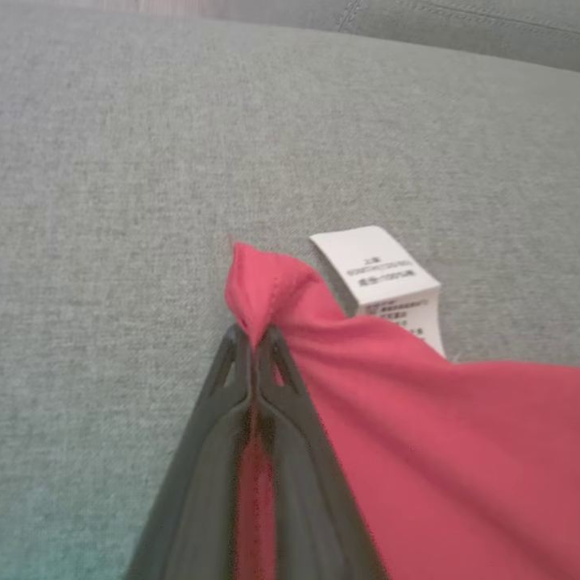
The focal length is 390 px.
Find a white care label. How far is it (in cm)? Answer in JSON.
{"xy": [383, 275], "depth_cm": 12.1}
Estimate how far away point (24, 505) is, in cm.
8.7
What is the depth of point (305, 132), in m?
0.16
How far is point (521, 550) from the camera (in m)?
0.10
